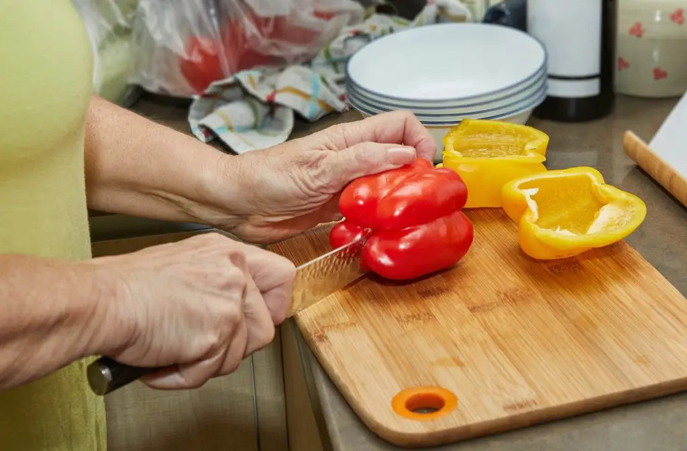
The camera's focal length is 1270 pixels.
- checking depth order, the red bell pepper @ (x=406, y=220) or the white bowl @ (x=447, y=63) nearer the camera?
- the red bell pepper
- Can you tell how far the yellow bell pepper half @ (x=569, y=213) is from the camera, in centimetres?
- around 89.7 centimetres
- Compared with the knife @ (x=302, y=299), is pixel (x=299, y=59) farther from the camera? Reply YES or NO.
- YES
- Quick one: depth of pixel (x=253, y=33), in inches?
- around 46.8 inches
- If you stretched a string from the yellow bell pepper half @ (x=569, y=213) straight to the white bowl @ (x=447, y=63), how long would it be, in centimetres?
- around 26.7 centimetres
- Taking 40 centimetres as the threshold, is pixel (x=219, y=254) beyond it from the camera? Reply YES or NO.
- YES
